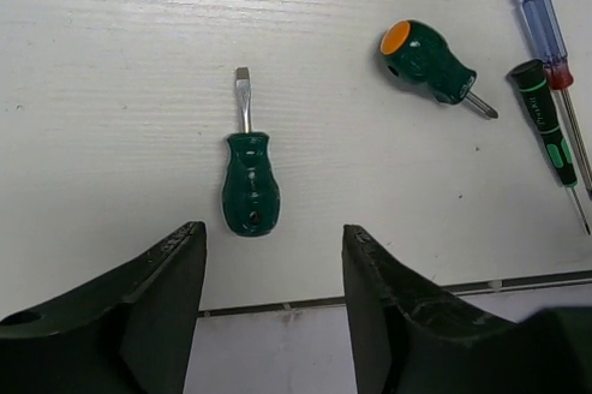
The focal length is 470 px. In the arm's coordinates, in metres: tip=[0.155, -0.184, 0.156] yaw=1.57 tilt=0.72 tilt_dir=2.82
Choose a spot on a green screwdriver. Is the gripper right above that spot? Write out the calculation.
Green screwdriver: pixel (251, 189)
Going straight down, the gripper lands at: (218, 159)
Error right in the image ~ 0.015 m
Error up in the image ~ -0.013 m
Image right, in the arm's axes = (cos(yaw), sin(yaw)) = (cos(1.57), sin(1.57)) = (0.001, 1.000)
Image up, in the arm's axes = (-sin(yaw), cos(yaw)) = (-1.000, 0.001)
Move = error right * image right + error up * image up = 0.015 * (0.001, 1.000) + (-0.013) * (-1.000, 0.001) = (0.013, 0.015) m
Goal = tip + move = (0.155, -0.184) + (0.013, 0.015) = (0.168, -0.169) m
Distance to move = sqrt(0.013**2 + 0.015**2) = 0.01985 m
Lined up (within 0.02 m)? 0.01985 < 0.02, so yes
